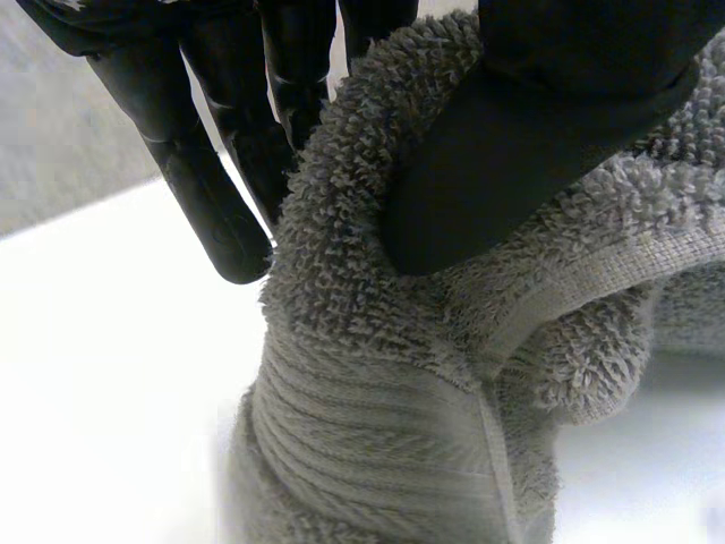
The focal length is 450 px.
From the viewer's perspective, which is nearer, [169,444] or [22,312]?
[169,444]

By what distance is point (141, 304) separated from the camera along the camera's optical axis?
36.3cm

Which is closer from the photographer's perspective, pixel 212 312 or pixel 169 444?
pixel 169 444

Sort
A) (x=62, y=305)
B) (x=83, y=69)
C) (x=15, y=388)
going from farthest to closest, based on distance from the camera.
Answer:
(x=83, y=69), (x=62, y=305), (x=15, y=388)

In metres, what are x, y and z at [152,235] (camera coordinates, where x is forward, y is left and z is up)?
(0.474, 0.226, 0.044)

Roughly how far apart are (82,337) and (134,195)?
310 millimetres

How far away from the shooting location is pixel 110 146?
1.941 feet

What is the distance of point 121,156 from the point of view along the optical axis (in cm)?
60.3

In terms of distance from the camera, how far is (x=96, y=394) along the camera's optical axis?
0.288 m

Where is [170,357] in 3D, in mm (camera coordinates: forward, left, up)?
(300, 131, -55)

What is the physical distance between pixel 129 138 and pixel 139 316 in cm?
36.0

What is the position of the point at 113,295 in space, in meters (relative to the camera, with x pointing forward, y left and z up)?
(0.387, 0.219, -0.017)

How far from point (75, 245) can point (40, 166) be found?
0.150 meters

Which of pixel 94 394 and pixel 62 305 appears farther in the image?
pixel 62 305

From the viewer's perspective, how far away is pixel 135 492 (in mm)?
223

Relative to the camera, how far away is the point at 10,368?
33.4 centimetres

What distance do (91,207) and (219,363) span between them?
444 millimetres

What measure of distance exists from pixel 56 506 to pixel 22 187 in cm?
49.6

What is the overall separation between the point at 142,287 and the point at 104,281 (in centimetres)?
5.5

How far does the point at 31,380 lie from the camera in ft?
1.037

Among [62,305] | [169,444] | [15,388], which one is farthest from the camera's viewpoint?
[62,305]

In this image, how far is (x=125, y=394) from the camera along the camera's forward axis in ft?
0.922

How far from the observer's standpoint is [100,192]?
609 millimetres
